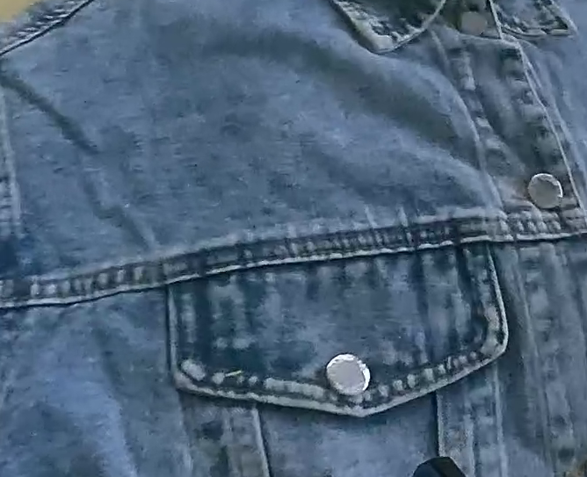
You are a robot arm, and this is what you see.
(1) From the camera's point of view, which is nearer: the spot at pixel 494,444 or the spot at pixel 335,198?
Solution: Closer: the spot at pixel 494,444
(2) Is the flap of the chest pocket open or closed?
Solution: Closed
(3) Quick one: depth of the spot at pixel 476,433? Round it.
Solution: Approximately 19 centimetres.
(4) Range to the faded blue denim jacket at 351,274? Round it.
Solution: Maybe 21 centimetres.
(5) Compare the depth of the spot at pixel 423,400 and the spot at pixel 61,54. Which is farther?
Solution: Probably the spot at pixel 61,54.
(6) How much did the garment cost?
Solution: Can't tell from the photo
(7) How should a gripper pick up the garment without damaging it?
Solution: Pinch a fold of fabric gently, avoiding the buttons
